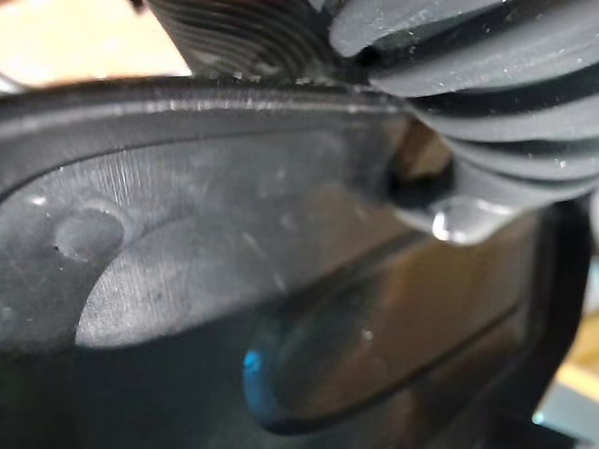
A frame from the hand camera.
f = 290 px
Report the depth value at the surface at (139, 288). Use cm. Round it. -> It's roughly 7 centimeters from the lens.
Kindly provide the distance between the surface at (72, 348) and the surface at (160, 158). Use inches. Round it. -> It comes to 2 inches.
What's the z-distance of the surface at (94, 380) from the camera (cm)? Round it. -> Roughly 7 centimeters from the viewpoint.
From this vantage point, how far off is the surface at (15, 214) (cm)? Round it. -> 6 centimeters, roughly.
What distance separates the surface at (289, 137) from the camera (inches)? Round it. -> That's 3 inches.
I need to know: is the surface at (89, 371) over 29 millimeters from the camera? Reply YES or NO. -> YES
